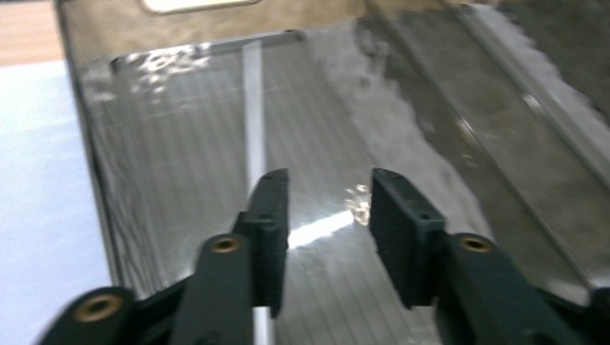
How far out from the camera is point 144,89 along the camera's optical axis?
21.4 cm

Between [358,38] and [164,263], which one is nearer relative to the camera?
[164,263]

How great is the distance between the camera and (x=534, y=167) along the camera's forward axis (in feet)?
0.800

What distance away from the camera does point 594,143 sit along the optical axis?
26.7 cm

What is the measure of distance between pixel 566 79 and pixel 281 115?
0.853 feet

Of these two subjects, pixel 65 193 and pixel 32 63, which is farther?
pixel 32 63

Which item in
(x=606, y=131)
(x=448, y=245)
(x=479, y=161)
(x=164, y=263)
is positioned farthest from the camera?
(x=606, y=131)

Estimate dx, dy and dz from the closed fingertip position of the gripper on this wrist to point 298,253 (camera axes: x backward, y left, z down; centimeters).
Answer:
(-6.6, 1.3, 3.9)

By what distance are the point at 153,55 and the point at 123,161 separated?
0.108 metres

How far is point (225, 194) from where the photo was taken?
0.619 ft

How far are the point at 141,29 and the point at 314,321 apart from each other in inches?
8.64

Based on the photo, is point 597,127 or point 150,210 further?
point 597,127

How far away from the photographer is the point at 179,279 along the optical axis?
0.162 meters

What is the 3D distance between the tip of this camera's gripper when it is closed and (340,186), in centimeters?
9.3

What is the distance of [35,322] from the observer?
0.144 metres

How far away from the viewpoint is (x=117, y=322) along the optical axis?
0.051 meters

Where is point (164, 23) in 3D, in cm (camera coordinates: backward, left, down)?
(-21.8, 9.9, -10.5)

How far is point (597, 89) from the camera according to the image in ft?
0.858

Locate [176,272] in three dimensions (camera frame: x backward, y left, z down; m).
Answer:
(-0.163, 0.068, 0.052)

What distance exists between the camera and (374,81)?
256mm

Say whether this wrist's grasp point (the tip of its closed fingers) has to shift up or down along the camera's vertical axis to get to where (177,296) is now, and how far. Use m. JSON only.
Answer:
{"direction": "down", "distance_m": 0.019}

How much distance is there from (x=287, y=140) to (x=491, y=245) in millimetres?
160

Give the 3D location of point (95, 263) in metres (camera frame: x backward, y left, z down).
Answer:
(-0.160, 0.108, 0.047)

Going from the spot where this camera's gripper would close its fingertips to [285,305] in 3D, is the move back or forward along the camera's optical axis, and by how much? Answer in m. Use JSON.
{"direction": "forward", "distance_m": 0.052}

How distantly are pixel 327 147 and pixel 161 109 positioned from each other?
0.114m

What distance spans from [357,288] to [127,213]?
0.407 feet

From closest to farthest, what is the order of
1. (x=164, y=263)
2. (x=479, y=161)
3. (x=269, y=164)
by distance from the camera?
1. (x=164, y=263)
2. (x=269, y=164)
3. (x=479, y=161)
